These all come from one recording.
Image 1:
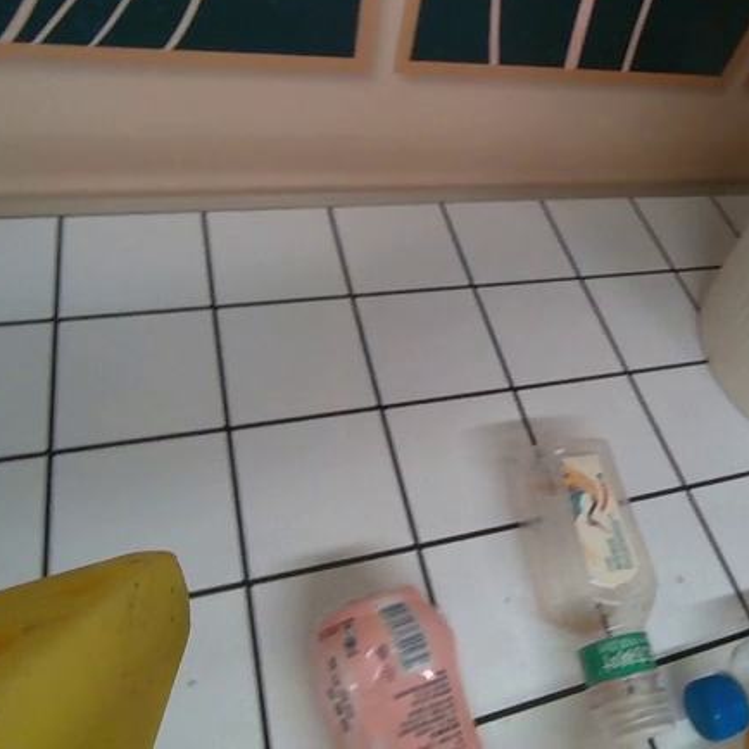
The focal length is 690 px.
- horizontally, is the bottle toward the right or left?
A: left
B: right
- B: right
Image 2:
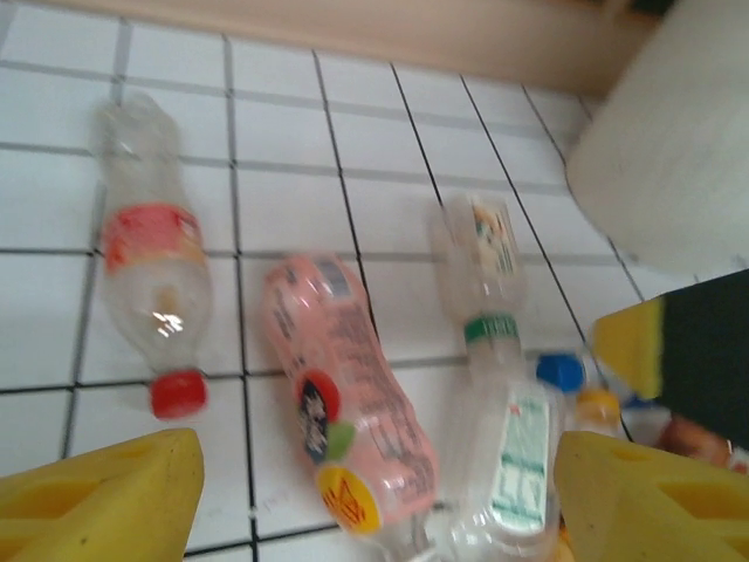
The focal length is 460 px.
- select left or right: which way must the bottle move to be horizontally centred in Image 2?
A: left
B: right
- B: right
